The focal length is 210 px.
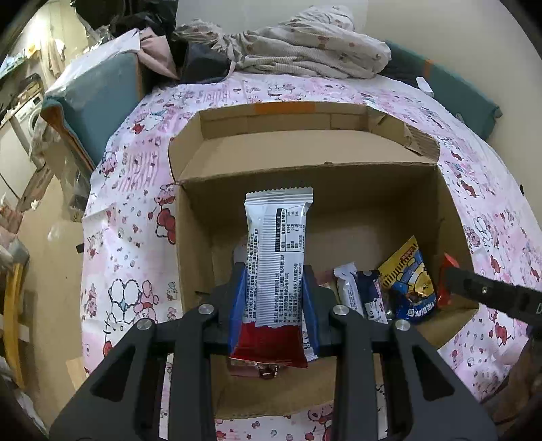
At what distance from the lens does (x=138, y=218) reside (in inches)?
10.98

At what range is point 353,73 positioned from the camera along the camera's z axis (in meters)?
0.735

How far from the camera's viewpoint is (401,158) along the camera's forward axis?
0.185 meters

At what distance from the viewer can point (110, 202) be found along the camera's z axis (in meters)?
0.299

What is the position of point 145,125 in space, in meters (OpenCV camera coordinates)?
(-0.324, -0.233, 0.422)

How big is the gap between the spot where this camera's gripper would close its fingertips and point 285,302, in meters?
0.029

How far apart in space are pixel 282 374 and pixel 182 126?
491 millimetres

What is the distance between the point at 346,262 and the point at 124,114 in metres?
0.675

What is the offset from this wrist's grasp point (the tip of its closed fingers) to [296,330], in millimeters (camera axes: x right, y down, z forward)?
(13, 26, -30)

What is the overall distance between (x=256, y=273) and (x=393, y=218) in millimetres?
242

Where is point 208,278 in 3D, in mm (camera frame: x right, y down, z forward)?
(-63, 61, 196)

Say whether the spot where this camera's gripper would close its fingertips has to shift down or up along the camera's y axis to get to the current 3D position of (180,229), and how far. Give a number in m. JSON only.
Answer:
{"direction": "up", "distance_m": 0.026}

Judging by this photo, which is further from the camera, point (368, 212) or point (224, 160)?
point (368, 212)

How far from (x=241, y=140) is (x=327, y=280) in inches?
7.97

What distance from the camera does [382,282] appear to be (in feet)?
0.712

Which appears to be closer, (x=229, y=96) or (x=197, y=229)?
(x=197, y=229)

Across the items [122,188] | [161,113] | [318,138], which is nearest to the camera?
[318,138]

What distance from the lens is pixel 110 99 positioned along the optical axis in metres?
0.353

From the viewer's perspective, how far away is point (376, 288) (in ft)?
0.662

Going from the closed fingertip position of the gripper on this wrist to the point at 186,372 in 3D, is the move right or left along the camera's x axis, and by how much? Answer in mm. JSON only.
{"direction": "left", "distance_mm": 25}

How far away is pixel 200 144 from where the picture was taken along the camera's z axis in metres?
0.263

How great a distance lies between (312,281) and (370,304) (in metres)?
0.145

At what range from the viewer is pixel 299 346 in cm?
10.0

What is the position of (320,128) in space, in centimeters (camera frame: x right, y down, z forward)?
(8.1, -14.9, 32.1)

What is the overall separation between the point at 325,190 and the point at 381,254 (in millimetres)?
125

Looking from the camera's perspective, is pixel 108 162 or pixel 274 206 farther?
pixel 108 162

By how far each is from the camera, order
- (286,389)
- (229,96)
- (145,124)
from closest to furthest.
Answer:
(286,389)
(145,124)
(229,96)
